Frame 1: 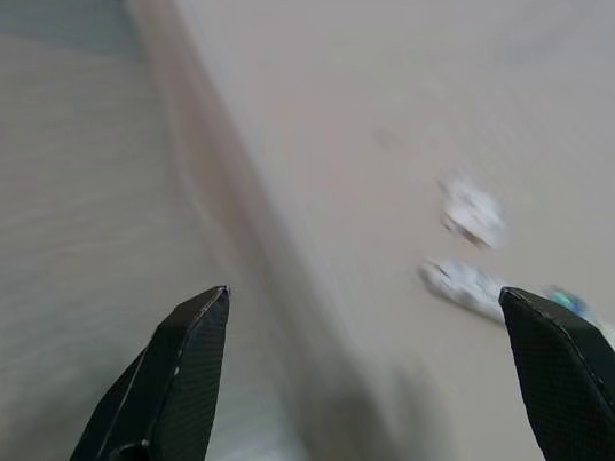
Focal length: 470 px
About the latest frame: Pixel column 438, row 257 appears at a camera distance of 27.0 cm.
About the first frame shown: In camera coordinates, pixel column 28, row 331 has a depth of 86.2 cm.
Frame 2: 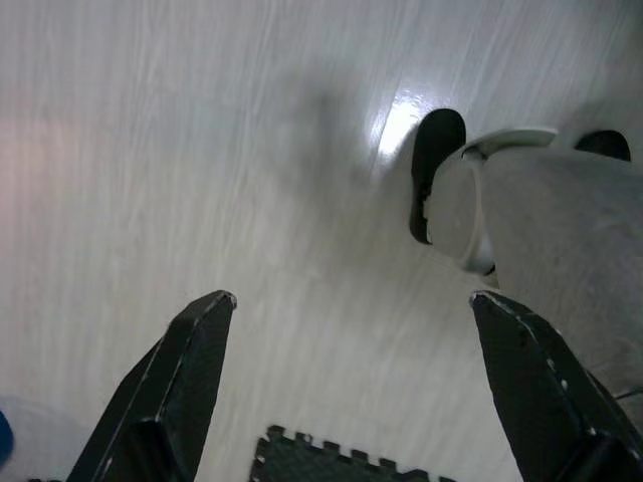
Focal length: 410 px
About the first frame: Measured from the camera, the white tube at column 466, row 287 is 24.7 cm away.
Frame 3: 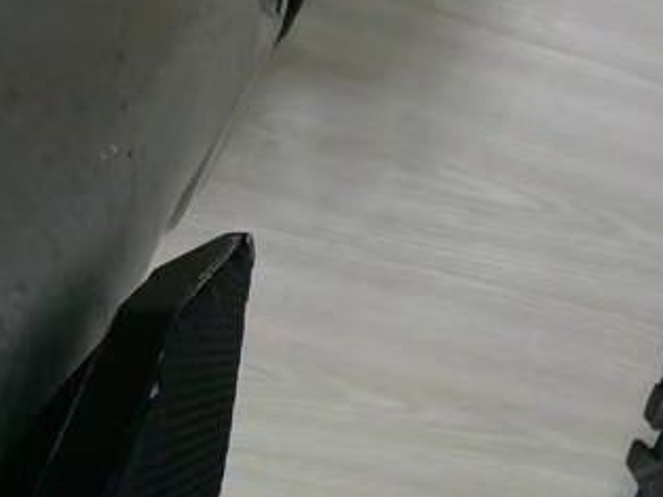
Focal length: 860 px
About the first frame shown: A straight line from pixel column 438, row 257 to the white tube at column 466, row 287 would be 2.9 cm long.
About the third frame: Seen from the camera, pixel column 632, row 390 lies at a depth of 67.9 cm.
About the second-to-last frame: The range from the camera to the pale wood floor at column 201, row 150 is 59.0 cm.
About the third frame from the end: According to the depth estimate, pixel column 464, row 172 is 32.0 cm from the camera.
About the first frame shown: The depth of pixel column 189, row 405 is 8.0 cm.
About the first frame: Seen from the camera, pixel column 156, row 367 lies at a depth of 7.9 cm.
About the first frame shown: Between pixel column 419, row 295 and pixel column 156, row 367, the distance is 19.8 cm.
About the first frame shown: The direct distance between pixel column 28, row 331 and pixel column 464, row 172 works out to 85.1 cm.
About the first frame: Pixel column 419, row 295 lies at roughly 25.6 cm from the camera.
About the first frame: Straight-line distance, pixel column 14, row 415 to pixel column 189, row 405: 94.5 cm.
